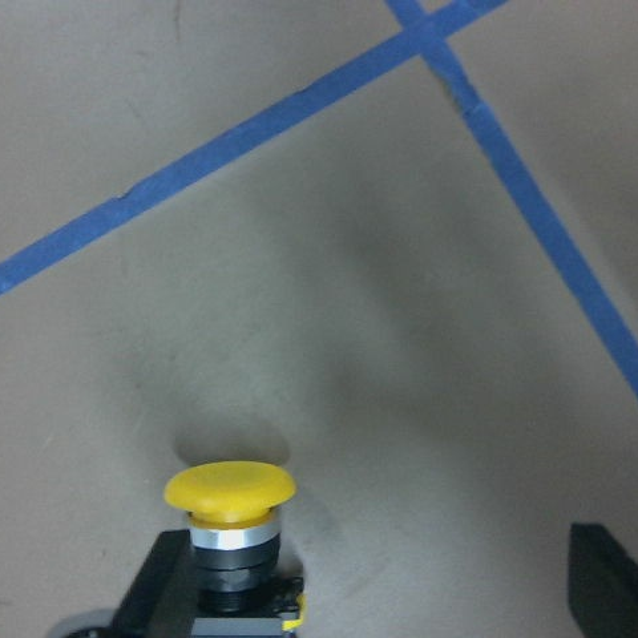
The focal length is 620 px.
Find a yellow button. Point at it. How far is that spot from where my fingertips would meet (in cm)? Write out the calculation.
Where the fingertips would meet: pixel (375, 542), depth ≈ 16.0 cm
Yellow button: pixel (231, 492), depth ≈ 17.1 cm
Forward = object depth − fingertip depth = 17.1 − 16.0 = 1.1 cm
Right of the fingertips ≈ -3.9 cm
Down from the fingertips ≈ -1.0 cm
Total distance = √(forward² + right² + down²) = √(1.1² + (-3.9)² + (-1.0)²) = 4.2 cm
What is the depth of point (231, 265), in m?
0.208
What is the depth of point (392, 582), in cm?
20.1
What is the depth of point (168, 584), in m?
0.123
